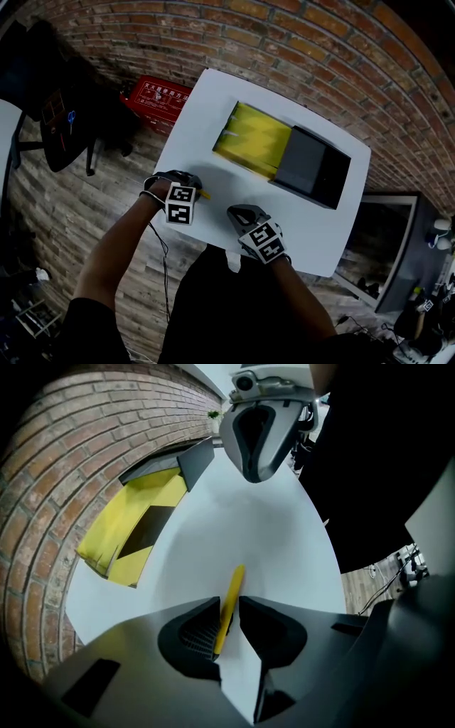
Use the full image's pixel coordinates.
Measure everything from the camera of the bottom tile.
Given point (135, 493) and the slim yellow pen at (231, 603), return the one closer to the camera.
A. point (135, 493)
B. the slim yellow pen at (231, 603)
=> B
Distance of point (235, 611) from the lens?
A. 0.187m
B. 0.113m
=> B
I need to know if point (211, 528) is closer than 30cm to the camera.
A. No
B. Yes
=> B
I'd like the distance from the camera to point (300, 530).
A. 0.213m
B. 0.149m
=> B
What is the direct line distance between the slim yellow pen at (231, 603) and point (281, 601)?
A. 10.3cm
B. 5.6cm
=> B
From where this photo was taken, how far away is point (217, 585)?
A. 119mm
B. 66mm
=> A
